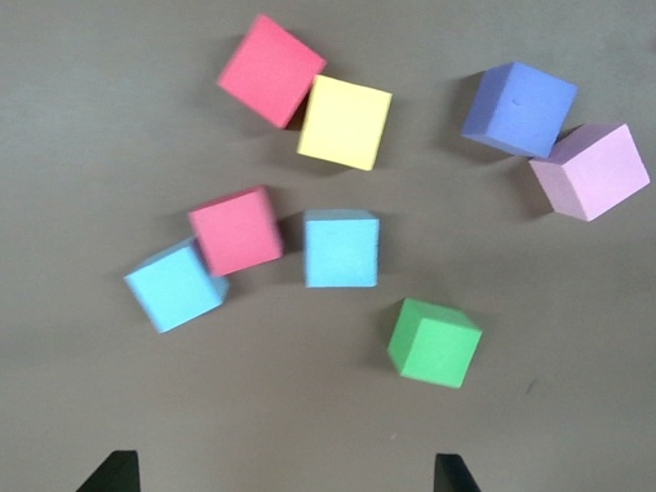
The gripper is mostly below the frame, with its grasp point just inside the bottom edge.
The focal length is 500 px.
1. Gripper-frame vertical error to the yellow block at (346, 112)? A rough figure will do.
19 centimeters up.
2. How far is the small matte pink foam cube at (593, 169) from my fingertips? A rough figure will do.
40 centimeters.
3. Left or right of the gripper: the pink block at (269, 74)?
Left.
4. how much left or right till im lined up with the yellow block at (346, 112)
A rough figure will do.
3 centimeters to the right.
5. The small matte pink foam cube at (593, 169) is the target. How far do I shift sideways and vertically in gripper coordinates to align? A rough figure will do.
25 centimeters to the right; 14 centimeters up.
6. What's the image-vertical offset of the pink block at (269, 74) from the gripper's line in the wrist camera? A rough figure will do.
21 centimeters up.
